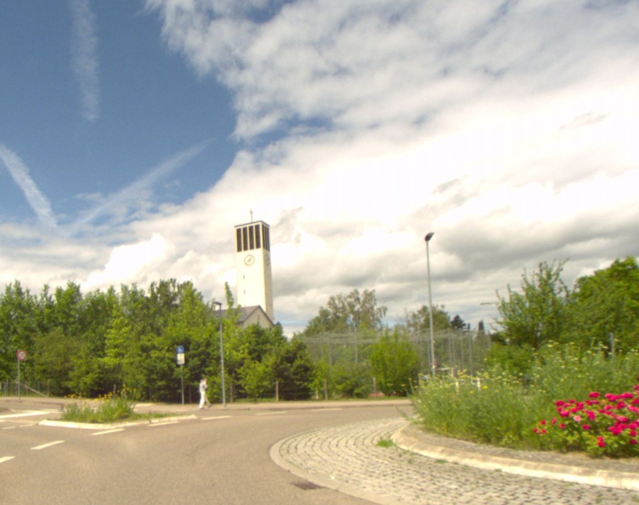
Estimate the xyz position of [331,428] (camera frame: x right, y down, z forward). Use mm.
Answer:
(299, 4954, 14997)

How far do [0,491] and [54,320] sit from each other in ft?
114

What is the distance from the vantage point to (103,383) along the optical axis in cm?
3474

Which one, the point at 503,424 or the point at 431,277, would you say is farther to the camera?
the point at 431,277

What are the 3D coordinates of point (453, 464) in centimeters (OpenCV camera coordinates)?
(205, 334, 858)

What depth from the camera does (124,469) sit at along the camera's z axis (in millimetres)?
8615

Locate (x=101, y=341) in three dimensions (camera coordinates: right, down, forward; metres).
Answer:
(-15.43, 5.79, 34.67)

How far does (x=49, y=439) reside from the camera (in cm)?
1319

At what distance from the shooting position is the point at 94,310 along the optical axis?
38.8m

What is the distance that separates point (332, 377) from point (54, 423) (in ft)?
48.7

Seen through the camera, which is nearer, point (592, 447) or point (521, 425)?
point (592, 447)

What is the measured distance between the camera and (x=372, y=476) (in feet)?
26.8

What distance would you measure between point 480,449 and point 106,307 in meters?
37.0

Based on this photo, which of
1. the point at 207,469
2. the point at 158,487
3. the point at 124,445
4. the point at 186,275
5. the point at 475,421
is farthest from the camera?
the point at 186,275

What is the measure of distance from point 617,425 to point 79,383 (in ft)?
93.7

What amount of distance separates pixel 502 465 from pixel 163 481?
5045mm

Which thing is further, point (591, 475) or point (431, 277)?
point (431, 277)

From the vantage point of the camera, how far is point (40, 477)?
25.9ft

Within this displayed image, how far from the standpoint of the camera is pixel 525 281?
33.4 m

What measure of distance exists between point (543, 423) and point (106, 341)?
27694 millimetres

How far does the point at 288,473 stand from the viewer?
328 inches

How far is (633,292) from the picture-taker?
4279 centimetres

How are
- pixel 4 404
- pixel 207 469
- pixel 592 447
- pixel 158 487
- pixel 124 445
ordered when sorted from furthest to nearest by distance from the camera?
1. pixel 4 404
2. pixel 124 445
3. pixel 207 469
4. pixel 592 447
5. pixel 158 487
